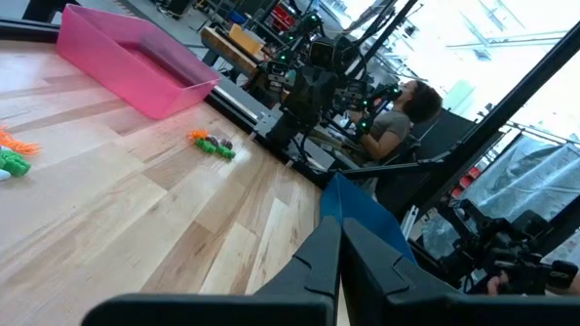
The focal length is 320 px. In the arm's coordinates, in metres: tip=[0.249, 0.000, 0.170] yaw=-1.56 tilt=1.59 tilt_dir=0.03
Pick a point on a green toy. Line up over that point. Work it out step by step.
Green toy: pixel (16, 160)
Spot straight below the gripper: below the image
Offset right in the image ≈ -0.195 m
Offset up in the image ≈ 0.154 m
Image right, in the arm's axes = (cos(yaw), sin(yaw)) = (cos(-1.56), sin(-1.56)) = (0.011, -1.000)
Image up, in the arm's axes = (-sin(yaw), cos(yaw)) = (1.000, 0.011)
Move = offset right · image right + offset up · image up = -0.195 · (0.011, -1.000) + 0.154 · (1.000, 0.011) = (0.152, 0.197) m
Goal = tip + move = (0.249, 0.000) + (0.152, 0.197) = (0.401, 0.197) m
Distance to move = √(0.152² + 0.197²) = 0.249 m
Lined up already (within 0.02 m)? 0.249 ≥ 0.02, so no
